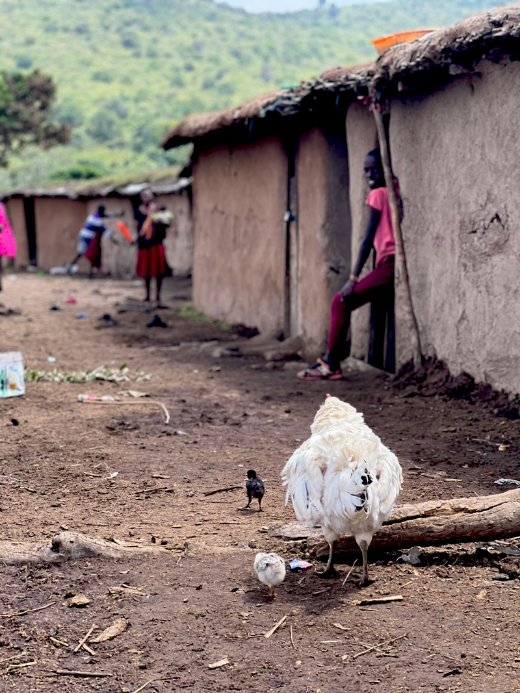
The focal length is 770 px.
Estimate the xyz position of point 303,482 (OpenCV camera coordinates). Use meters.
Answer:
(0.18, 0.57, 3.22)

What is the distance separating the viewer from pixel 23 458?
504 centimetres

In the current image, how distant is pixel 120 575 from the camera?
337cm

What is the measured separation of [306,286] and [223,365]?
1.28 meters

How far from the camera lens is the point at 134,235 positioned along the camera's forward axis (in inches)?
847

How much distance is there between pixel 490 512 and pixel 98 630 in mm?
1833

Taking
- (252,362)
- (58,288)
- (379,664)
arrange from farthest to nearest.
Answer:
(58,288), (252,362), (379,664)

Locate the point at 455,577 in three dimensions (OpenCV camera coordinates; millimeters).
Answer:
(857, 1009, 3367)

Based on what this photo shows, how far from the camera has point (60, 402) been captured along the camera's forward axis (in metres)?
6.62

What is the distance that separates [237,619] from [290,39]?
7971 cm

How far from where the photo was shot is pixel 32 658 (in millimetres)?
2785

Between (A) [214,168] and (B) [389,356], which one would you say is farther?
(A) [214,168]

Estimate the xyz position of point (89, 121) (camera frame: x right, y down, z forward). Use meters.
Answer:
(-12.16, -16.07, 54.84)

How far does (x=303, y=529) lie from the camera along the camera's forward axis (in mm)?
3787

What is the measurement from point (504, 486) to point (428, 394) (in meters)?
2.12

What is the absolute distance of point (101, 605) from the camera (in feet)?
10.3

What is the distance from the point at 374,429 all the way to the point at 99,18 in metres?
82.0

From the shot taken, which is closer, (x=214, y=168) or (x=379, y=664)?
(x=379, y=664)

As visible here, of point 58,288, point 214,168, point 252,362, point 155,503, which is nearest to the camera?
point 155,503

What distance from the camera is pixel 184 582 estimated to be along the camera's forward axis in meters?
3.31

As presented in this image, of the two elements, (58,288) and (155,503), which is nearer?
(155,503)

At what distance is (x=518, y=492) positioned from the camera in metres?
3.69

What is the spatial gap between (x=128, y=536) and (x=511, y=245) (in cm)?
344
